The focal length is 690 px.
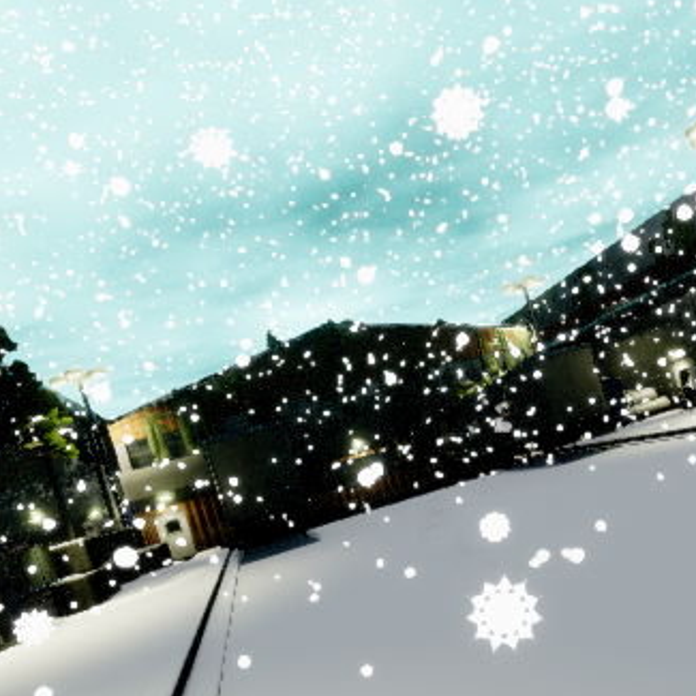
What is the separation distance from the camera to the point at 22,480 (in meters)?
21.7

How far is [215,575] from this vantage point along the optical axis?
18548 millimetres

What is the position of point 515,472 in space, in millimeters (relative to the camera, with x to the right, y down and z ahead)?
(7057, 5260, 27891)

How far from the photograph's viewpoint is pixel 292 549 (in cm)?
2274

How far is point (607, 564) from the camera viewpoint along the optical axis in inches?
303

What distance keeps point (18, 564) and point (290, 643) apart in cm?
1306

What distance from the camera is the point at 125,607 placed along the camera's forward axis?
57.3ft

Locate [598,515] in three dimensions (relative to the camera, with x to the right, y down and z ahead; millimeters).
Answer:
(4455, 2960, 11385)

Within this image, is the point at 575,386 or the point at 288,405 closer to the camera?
the point at 575,386

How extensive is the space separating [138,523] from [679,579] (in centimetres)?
699

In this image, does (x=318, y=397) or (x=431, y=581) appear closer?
(x=431, y=581)

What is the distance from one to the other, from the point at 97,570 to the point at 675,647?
19.8 meters

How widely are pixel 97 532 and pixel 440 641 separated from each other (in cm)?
2554

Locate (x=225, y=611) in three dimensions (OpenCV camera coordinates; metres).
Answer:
(-2.29, 5.04, 12.96)

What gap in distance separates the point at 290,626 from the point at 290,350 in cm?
3006

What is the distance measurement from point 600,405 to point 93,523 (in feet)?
67.0

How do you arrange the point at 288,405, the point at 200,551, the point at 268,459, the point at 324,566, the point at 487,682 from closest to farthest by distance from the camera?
the point at 487,682, the point at 324,566, the point at 268,459, the point at 200,551, the point at 288,405

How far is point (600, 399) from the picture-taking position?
82.8 feet

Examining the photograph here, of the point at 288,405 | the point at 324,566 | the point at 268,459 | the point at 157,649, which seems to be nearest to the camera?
the point at 157,649

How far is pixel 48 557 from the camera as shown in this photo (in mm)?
21843

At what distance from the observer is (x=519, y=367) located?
26.6 metres

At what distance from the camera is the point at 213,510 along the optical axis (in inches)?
1471

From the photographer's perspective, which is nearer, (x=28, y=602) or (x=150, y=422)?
(x=28, y=602)
